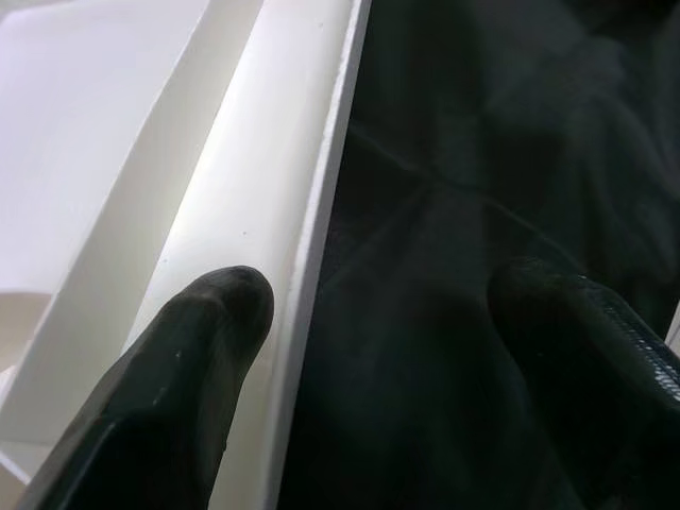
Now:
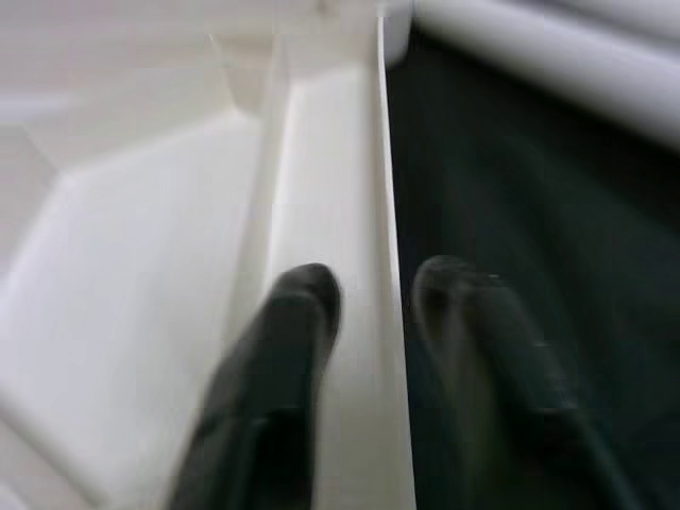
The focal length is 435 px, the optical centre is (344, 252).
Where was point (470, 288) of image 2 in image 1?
on the gripper
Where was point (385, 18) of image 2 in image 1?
out of view
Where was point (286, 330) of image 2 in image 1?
on the gripper
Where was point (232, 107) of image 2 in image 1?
out of view
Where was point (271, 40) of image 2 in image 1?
out of view
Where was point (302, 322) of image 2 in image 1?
on the gripper
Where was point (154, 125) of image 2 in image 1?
out of view
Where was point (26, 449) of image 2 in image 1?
out of view
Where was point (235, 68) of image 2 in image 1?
out of view
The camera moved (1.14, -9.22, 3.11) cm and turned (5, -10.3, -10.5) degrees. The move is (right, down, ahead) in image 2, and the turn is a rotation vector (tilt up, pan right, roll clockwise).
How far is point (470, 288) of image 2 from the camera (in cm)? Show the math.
In image 1: it moves with the camera, so can't triangulate
Depth ≈ 8.1 cm
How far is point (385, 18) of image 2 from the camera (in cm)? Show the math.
In image 1: out of view, so can't triangulate
Depth ≈ 23.4 cm
